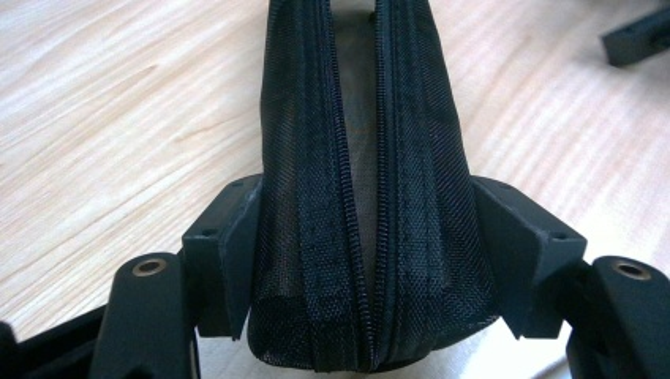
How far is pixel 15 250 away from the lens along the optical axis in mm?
148

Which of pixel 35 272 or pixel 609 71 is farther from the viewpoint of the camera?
pixel 609 71

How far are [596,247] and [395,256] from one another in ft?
0.398

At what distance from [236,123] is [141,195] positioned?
5.7 centimetres

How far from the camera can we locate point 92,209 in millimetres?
157

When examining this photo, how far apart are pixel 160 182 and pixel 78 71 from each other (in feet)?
0.345

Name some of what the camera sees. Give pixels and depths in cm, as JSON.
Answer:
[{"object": "zipper", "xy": [348, 196], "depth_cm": 7.2}]

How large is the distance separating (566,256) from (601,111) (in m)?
0.153

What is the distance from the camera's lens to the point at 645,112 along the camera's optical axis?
0.571 ft

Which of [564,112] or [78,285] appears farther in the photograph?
[564,112]

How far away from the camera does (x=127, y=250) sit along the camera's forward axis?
14.6cm

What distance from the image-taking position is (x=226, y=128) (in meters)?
0.178

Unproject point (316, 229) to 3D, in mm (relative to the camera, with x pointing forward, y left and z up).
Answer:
(70, 4, -8)

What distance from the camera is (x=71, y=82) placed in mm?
198

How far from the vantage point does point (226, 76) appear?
19.7cm

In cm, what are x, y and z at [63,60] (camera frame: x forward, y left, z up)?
(20.8, 16.6, 7.9)

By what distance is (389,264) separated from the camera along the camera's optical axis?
0.067 meters

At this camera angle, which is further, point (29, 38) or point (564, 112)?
point (29, 38)
